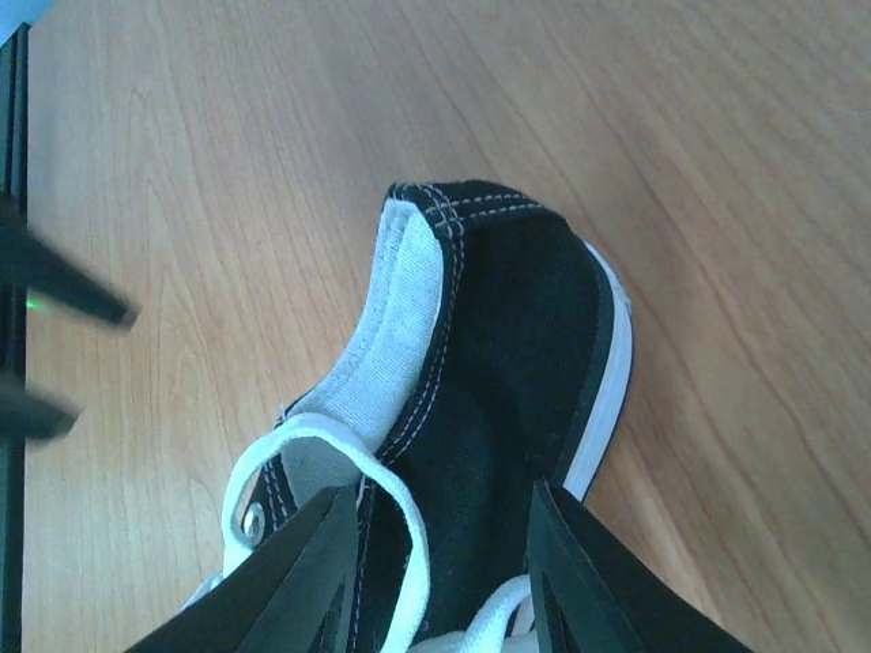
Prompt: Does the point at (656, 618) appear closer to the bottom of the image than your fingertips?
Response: yes

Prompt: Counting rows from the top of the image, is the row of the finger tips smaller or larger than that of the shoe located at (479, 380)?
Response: larger

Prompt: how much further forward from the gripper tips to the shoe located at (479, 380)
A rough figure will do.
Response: 0.04 m

